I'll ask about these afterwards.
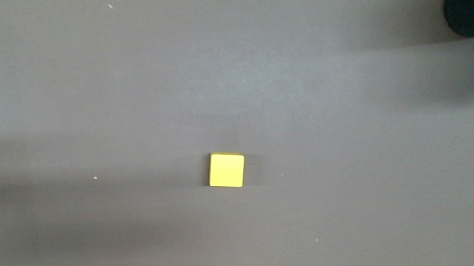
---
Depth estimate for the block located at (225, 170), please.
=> 56.0 cm, roughly.
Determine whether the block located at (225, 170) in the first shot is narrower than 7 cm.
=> Yes.
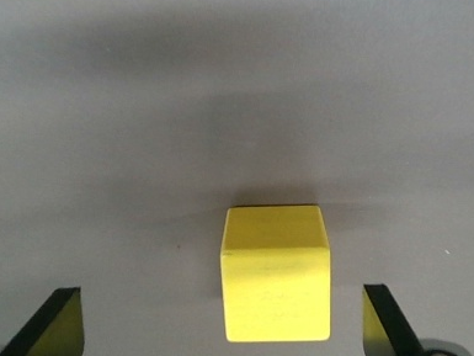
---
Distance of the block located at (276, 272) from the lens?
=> The depth is 21.8 cm.
